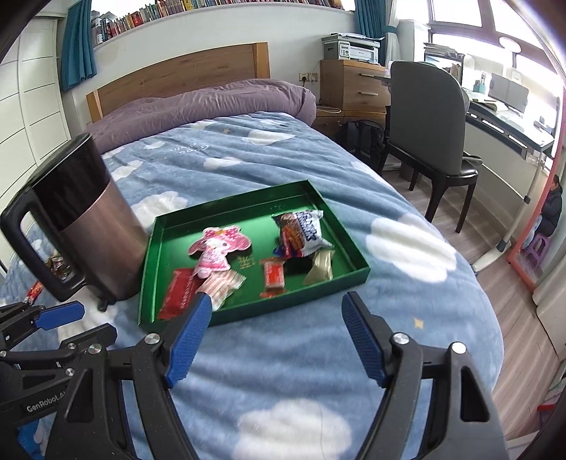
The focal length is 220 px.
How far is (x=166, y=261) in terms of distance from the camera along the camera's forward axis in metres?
0.323

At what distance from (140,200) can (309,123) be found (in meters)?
1.041

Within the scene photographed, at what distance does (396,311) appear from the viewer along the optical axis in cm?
22.6

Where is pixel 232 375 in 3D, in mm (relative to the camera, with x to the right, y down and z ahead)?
(-46, 145, 192)

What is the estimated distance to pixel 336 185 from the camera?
41.6cm

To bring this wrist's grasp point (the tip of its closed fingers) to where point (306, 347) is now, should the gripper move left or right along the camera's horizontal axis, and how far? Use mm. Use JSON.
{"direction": "right", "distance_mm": 30}

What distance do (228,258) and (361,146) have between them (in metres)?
1.384

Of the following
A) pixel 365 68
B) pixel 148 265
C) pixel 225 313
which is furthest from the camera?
pixel 365 68

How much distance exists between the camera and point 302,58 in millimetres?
1368

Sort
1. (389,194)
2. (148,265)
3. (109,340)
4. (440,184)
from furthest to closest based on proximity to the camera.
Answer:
(440,184)
(389,194)
(148,265)
(109,340)

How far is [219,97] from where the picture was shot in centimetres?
97.6

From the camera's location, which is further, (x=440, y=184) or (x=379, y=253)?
(x=440, y=184)

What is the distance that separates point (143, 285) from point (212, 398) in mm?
173

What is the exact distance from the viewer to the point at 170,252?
0.337 meters

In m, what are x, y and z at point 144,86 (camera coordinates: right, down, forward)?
(-1.025, -1.171, 1.156)

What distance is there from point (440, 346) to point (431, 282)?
97 mm

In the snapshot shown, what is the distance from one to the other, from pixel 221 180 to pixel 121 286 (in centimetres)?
30.5

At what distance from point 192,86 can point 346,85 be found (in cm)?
115.7

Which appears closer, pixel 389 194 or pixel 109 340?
pixel 109 340

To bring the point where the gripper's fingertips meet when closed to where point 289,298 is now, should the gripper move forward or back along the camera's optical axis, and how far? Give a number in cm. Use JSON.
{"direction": "forward", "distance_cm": 11.1}

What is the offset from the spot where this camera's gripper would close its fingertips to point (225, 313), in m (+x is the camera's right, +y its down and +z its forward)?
(-0.059, 0.050, 0.101)

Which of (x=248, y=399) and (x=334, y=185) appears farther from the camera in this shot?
(x=334, y=185)

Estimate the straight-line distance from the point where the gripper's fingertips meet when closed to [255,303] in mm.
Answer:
111

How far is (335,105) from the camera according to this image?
57.01 inches

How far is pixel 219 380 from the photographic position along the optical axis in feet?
0.616

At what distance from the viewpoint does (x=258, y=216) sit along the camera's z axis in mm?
380

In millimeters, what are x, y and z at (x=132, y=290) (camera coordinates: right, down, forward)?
(-224, 83, 277)
